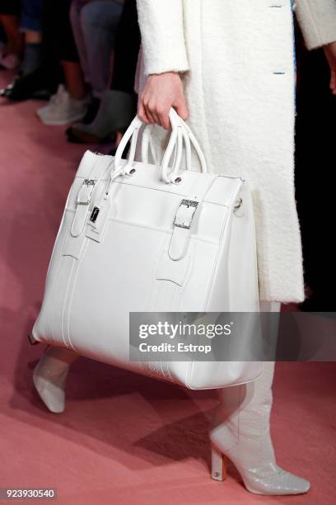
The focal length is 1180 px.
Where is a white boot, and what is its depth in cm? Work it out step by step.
Position in the image: (249, 439)
Endpoints: (236, 386), (266, 493)
Apparent size = sqrt((266 - 236)**2 + (493 - 386)**2) = 111 px
True size ~ 23.6 cm
Distance = focal length * true size / apparent size = 1180 * 23.6 / 111 = 250.9 cm
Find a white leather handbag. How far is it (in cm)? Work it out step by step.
Position in the image: (149, 255)
Endpoints: (119, 366), (186, 126)
Apparent size = sqrt((186 - 119)**2 + (366 - 126)**2) = 249 px
True size ~ 48.3 cm
Distance = focal length * true size / apparent size = 1180 * 48.3 / 249 = 228.9 cm
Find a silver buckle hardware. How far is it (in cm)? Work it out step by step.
Position in the image: (185, 214)
Endpoints: (179, 227), (192, 200)
Apparent size = sqrt((192 - 179)**2 + (227 - 200)**2) = 30 px
True size ~ 5.6 cm
Distance = focal length * true size / apparent size = 1180 * 5.6 / 30 = 220.3 cm
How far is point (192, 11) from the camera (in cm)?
227.0
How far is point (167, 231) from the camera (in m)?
2.25
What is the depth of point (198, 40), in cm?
227.5
